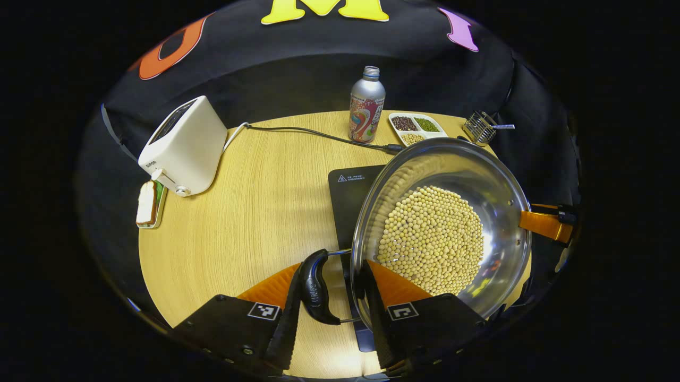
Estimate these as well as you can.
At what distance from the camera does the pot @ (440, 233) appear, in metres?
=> 0.18 m.
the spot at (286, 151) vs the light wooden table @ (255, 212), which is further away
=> That's the spot at (286, 151).
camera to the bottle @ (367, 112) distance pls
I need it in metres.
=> Maybe 0.27 m.
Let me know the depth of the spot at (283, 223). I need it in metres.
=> Roughly 0.27 m from the viewpoint.
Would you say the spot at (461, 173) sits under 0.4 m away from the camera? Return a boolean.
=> true
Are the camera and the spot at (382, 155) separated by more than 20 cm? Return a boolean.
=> true
